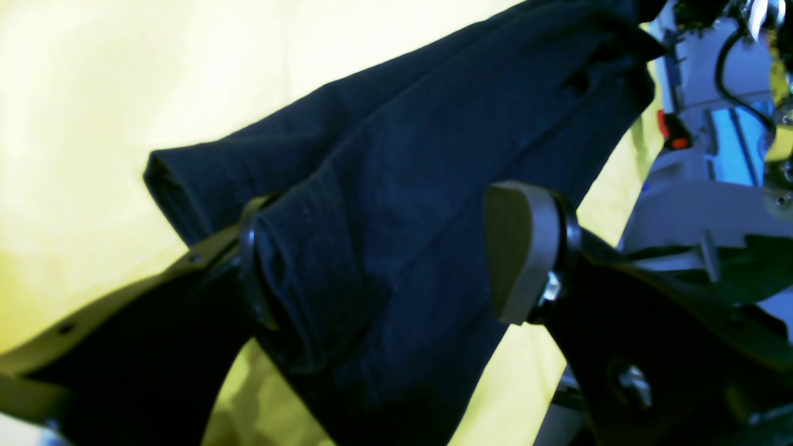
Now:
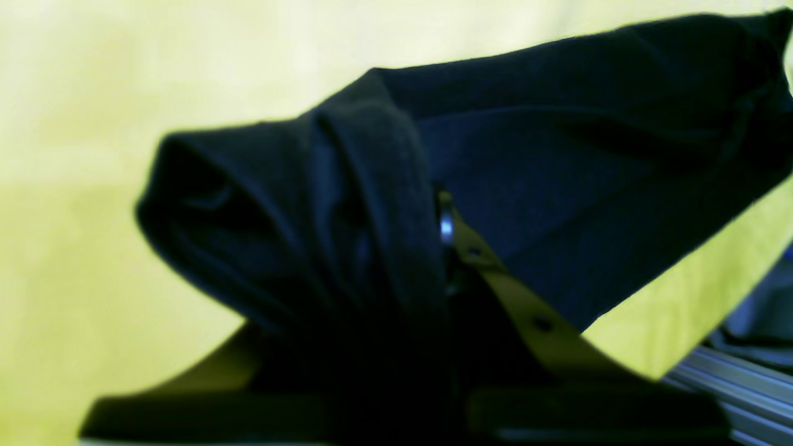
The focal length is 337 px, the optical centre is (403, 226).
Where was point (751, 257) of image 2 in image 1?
[609, 220]
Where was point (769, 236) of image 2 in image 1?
[618, 193]
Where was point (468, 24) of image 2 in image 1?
[135, 127]
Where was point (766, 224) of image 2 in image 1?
[613, 184]
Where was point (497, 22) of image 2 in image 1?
[198, 104]
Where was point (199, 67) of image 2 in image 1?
out of view
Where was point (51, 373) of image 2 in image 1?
out of view
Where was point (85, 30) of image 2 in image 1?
out of view
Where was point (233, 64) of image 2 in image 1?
out of view
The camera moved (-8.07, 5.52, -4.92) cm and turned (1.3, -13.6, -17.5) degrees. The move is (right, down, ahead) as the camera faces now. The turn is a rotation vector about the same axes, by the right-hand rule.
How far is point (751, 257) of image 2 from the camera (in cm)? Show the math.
Match in image 1: (609, 220)
Lens distortion: small
With the camera's turn undone = (609, 220) rotated by (-1.3, 13.6, 17.5) degrees = (728, 316)
Shift in y = 316 - 257 = 59 px
Pixels from centre = 316 - 226 = 90 px
Depth = (focal length * move down - pixels from centre * move ahead) / shift = (337 * 5.52 - 90 * (-4.92)) / 59 = (1860.24 - (-442.8)) / 59 = 2303.04 / 59 = 39.0 cm
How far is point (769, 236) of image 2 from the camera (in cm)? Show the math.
Match in image 1: (618, 193)
Lens distortion: too large to triangulate
Depth by eye ≈ 41.3 cm
